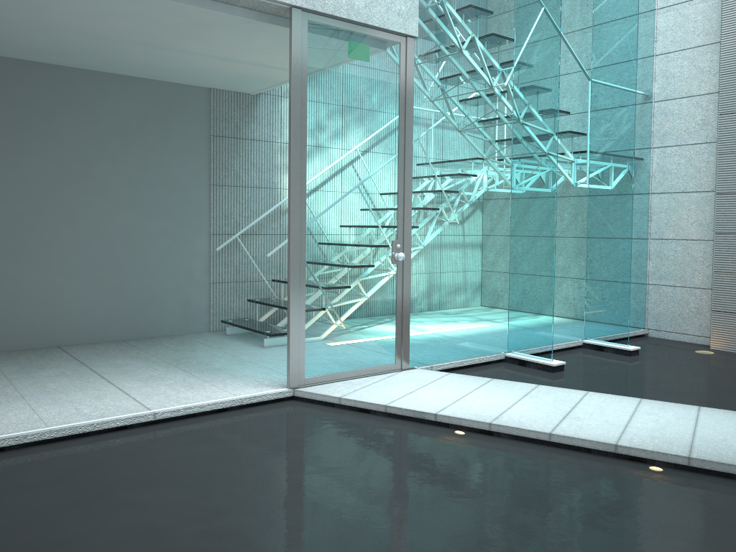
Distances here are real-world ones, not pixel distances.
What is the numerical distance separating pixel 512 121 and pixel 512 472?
2.73 m

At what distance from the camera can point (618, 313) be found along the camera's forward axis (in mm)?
4896

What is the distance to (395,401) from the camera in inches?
127

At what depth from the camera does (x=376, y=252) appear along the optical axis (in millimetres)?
3795

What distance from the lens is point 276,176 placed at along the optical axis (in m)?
5.59

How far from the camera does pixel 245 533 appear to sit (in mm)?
1951

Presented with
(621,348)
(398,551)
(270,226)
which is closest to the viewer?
(398,551)

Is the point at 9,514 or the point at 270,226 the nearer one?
the point at 9,514

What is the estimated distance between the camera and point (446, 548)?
188 centimetres

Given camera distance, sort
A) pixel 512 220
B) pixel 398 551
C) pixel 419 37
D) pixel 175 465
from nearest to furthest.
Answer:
pixel 398 551, pixel 175 465, pixel 419 37, pixel 512 220

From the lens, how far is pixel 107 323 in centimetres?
478

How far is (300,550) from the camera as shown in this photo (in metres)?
1.86

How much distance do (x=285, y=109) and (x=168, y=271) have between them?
175cm

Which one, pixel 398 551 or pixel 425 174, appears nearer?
pixel 398 551

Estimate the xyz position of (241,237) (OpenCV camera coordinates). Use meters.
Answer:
(-1.07, -0.14, 5.42)

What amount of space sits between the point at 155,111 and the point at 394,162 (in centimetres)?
217

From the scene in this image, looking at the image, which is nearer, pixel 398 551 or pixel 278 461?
pixel 398 551

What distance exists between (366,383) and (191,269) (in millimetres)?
2200

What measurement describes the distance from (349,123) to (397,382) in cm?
150

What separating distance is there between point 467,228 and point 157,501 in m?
2.70

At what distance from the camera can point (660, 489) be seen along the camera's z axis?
2328mm

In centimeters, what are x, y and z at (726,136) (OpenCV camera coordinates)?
(280, -91, 498)

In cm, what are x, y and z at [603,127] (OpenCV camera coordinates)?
(184, -99, 497)
